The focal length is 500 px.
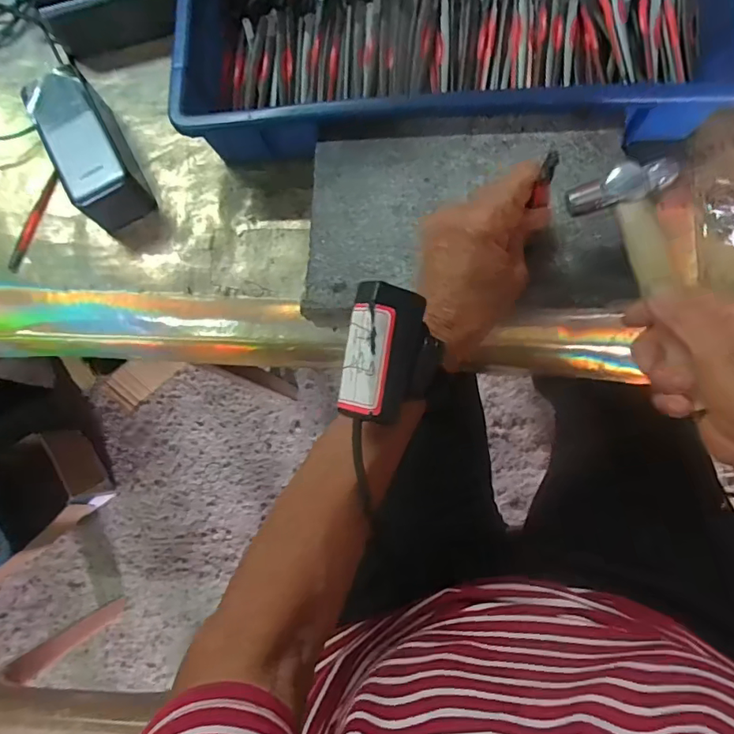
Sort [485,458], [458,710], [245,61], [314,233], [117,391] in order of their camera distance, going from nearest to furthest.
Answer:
1. [458,710]
2. [314,233]
3. [245,61]
4. [485,458]
5. [117,391]

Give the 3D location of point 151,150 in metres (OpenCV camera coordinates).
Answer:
(-0.199, -0.200, 0.461)

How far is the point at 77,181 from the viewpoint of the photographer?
40.2 centimetres

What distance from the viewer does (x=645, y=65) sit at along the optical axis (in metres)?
0.386

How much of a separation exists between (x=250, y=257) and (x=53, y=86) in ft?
0.704

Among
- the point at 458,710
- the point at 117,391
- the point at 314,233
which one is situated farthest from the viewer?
the point at 117,391

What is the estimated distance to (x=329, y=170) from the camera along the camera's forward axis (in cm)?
37.6

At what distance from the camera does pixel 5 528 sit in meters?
0.791

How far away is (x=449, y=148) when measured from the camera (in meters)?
0.372

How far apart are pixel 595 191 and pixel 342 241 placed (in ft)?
0.561

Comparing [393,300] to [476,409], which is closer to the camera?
[393,300]

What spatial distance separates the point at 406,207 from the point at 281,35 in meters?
0.196

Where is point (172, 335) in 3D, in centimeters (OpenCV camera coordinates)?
(-17.2, -2.8, 43.9)

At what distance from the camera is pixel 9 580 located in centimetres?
92.9

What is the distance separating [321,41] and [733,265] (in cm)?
38.2

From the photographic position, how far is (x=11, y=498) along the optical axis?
0.802 meters

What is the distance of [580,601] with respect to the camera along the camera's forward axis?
32.2 cm

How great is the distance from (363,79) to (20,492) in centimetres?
81.7

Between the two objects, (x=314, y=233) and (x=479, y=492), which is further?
(x=479, y=492)

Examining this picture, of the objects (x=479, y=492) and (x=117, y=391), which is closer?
(x=479, y=492)

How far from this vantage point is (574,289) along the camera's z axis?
0.351 metres

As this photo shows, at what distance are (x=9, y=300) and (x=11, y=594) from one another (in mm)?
765

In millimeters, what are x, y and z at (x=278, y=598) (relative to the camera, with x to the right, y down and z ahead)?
(-44, 116, 249)
